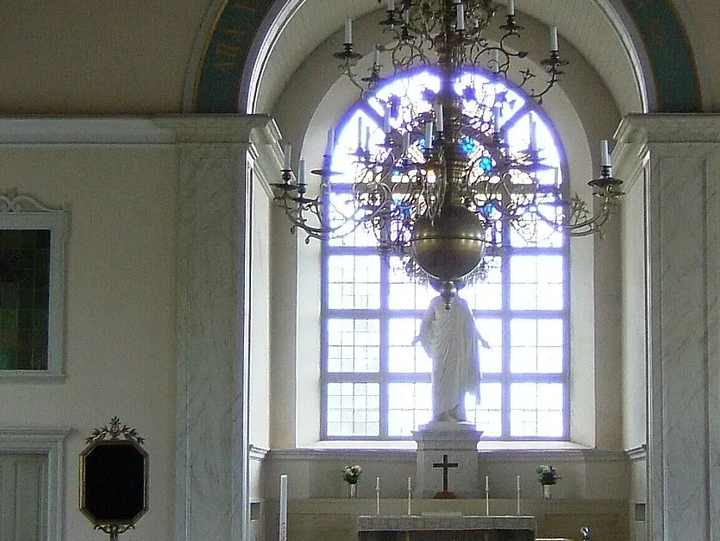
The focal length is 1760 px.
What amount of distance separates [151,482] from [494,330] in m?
5.52

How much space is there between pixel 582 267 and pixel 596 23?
2.88 metres

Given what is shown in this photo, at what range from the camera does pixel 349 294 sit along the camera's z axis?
1854 centimetres

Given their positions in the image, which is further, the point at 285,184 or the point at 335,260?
the point at 335,260

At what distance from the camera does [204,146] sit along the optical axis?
14247 millimetres

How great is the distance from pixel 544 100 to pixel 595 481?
4.01m

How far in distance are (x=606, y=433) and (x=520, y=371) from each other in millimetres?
1278

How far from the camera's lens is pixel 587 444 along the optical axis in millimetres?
17720

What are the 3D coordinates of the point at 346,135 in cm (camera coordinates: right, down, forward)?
(-14, -142, 1854)

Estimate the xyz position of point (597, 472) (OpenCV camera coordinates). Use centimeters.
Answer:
(231, 196, 1706)

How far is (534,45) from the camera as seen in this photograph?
18114 millimetres

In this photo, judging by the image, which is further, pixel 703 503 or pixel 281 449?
pixel 281 449

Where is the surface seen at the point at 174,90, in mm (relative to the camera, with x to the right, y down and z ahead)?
(-1509, -1469, 14417)

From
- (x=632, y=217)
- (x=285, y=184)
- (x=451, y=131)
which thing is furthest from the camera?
(x=632, y=217)

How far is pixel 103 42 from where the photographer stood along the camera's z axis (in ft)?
47.5

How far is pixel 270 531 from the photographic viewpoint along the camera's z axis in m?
17.0

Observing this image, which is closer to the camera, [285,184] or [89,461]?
[285,184]

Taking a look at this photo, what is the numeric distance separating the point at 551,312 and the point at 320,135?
305cm

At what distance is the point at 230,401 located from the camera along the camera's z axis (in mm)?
14058

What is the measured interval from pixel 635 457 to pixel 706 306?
2687 millimetres

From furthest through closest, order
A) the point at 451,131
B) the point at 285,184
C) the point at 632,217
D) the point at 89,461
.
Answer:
the point at 632,217, the point at 89,461, the point at 285,184, the point at 451,131

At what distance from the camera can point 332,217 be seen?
60.4 ft

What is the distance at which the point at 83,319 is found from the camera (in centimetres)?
1422
